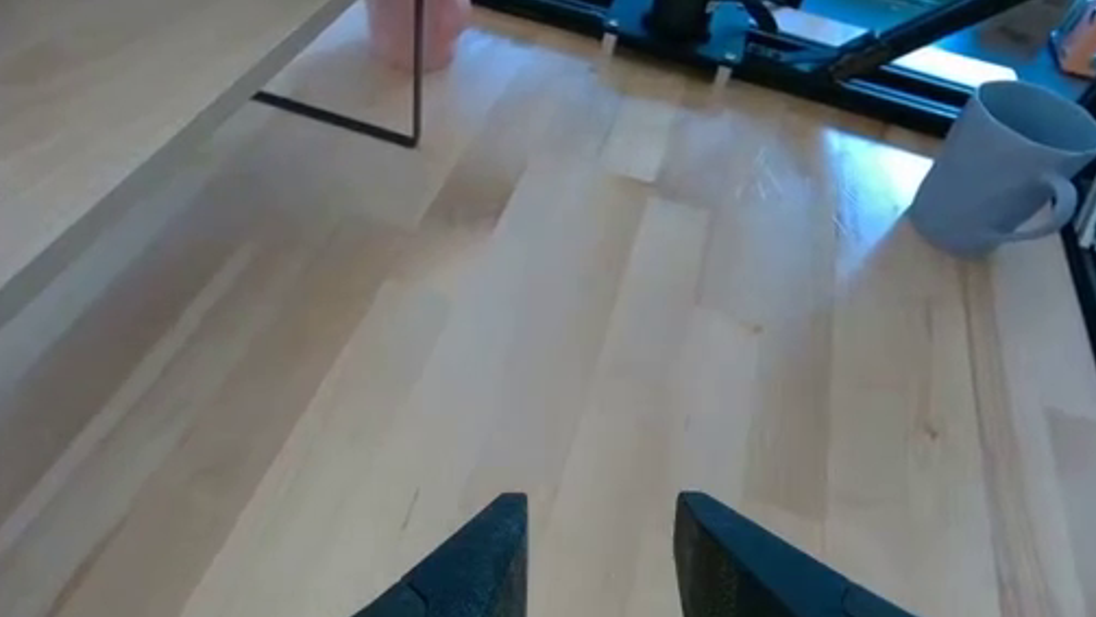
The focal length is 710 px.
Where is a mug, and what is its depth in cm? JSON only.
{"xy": [1023, 140], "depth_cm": 45.8}
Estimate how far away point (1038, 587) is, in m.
0.376
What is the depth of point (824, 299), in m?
0.486
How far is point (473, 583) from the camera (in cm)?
7.3
